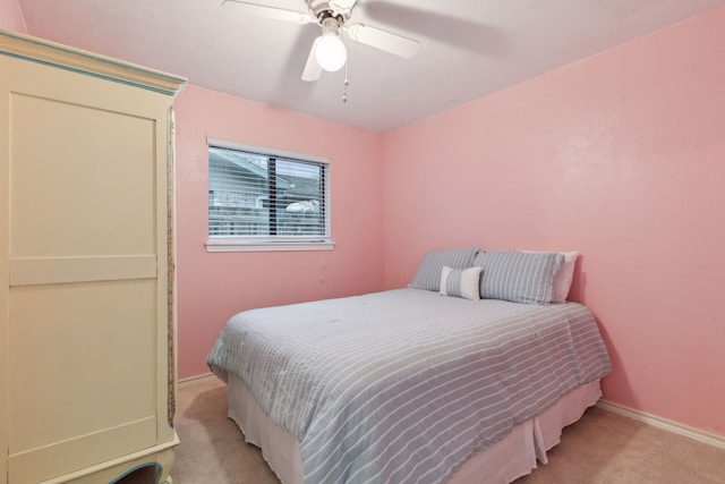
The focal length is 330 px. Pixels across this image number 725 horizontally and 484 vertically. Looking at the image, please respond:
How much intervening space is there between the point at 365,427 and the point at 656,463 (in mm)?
1655

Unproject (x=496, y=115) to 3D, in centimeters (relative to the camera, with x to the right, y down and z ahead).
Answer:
(112, -106, 276)

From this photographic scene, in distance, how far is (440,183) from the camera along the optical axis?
321 cm

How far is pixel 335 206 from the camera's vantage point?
3422 millimetres

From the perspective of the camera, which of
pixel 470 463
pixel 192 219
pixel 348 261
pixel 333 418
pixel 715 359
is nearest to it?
pixel 333 418

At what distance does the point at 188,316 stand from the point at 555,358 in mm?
2525

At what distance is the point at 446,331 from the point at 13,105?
188 cm

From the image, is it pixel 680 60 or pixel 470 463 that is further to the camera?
pixel 680 60

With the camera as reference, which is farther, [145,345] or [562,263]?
[562,263]

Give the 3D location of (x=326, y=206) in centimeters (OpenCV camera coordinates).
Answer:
(-37, -36, 341)

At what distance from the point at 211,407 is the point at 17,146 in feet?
5.98

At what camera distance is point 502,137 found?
272cm

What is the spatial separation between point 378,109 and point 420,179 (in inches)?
31.7

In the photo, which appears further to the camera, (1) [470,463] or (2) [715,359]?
(2) [715,359]

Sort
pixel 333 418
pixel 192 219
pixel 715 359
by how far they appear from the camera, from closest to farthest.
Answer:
pixel 333 418, pixel 715 359, pixel 192 219

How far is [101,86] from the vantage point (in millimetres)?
1292

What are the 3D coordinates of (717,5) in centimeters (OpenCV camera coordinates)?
(189, -126, 176)

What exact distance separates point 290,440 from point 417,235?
240 cm

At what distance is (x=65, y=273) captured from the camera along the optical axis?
1.22m

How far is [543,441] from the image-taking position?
1.63 meters

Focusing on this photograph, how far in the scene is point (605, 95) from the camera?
2.18 metres

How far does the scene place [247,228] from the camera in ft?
9.62

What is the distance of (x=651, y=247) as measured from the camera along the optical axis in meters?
2.00
